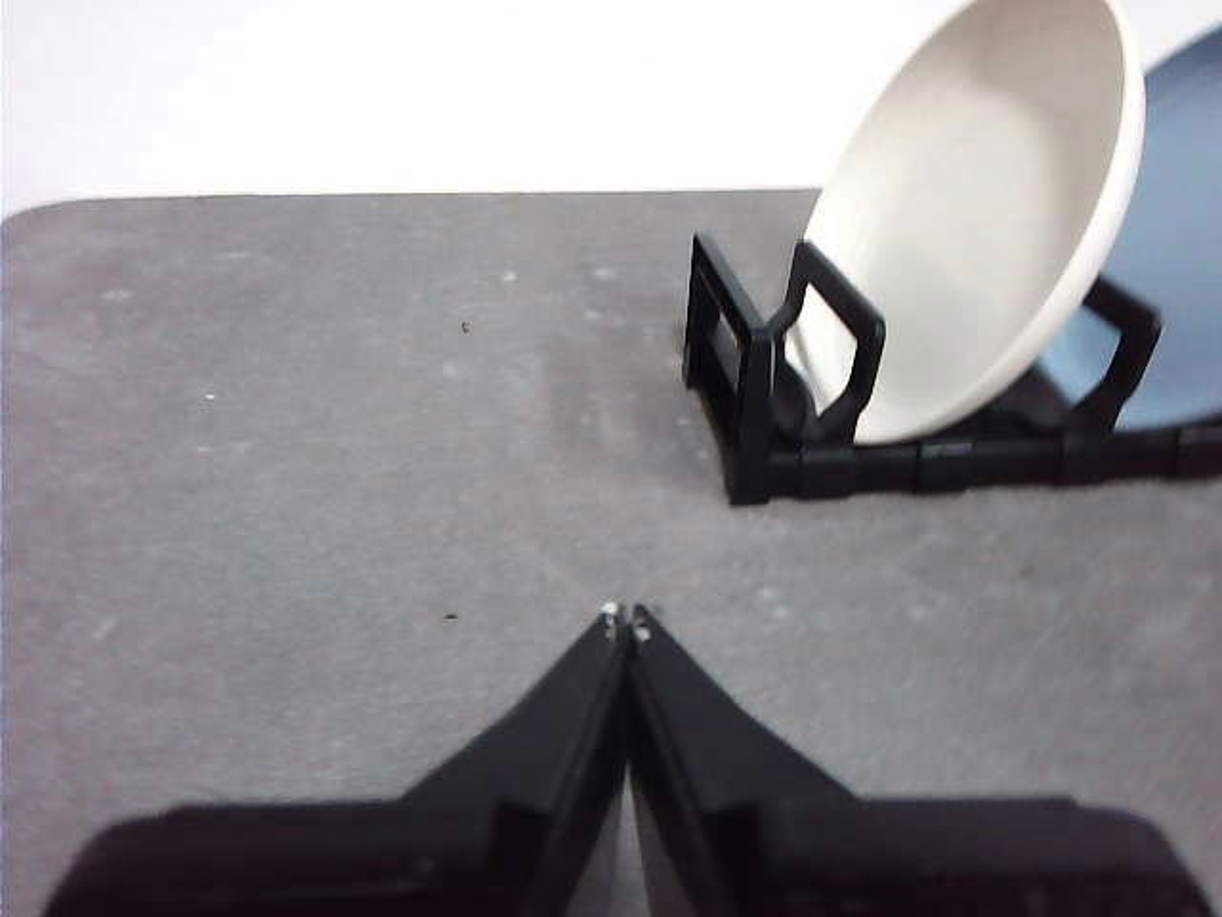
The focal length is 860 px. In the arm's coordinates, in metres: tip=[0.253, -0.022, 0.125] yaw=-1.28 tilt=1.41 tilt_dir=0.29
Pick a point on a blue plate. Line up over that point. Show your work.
Blue plate: pixel (1165, 258)
Spot straight below the gripper: below the image
Gap right in the image ~ 0.262 m
Gap up in the image ~ 0.313 m
Image right, in the arm's axes = (cos(yaw), sin(yaw)) = (cos(-1.28), sin(-1.28)) = (0.287, -0.958)
Image up, in the arm's axes = (-sin(yaw), cos(yaw)) = (0.958, 0.287)
Move = gap right * image right + gap up * image up = 0.262 * (0.287, -0.958) + 0.313 * (0.958, 0.287) = (0.375, -0.161) m
Goal = tip + move = (0.253, -0.022) + (0.375, -0.161) = (0.628, -0.183) m
Length of the move = sqrt(0.375**2 + (-0.161)**2) = 0.408 m
Lined up before moving (within 0.02 m)? 0.408 >= 0.02, so no
